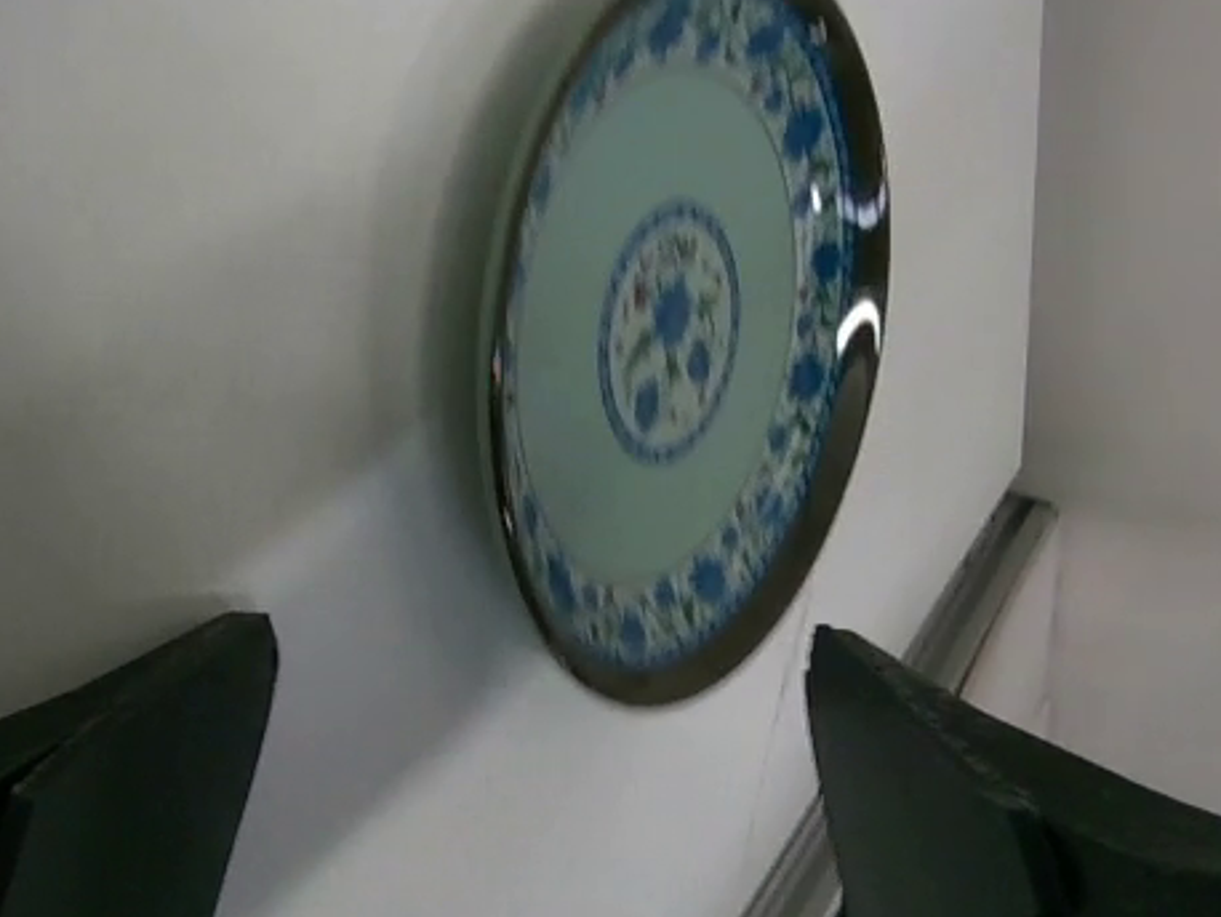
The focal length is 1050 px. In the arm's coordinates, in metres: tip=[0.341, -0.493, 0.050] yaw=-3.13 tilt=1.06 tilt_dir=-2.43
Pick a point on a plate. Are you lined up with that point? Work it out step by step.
Plate: pixel (691, 265)
Where the gripper would land if it went straight down: (366, 595)
Error right in the picture ≈ 0.091 m
Error up in the picture ≈ 0.049 m
Picture right, in the arm's axes = (cos(yaw), sin(yaw)) = (cos(-3.13), sin(-3.13)) = (-1.000, -0.012)
Picture up, in the arm's axes = (-sin(yaw), cos(yaw)) = (0.012, -1.000)
Move = error right * picture right + error up * picture up = 0.091 * (-1.000, -0.012) + 0.049 * (0.012, -1.000) = (-0.090, -0.050) m
Target = tip + move = (0.341, -0.493) + (-0.090, -0.050) = (0.251, -0.543) m
Distance to move = sqrt((-0.090)^2 + (-0.050)^2) = 0.103 m
Lined up (within 0.02 m)? 0.103 >= 0.02, so no
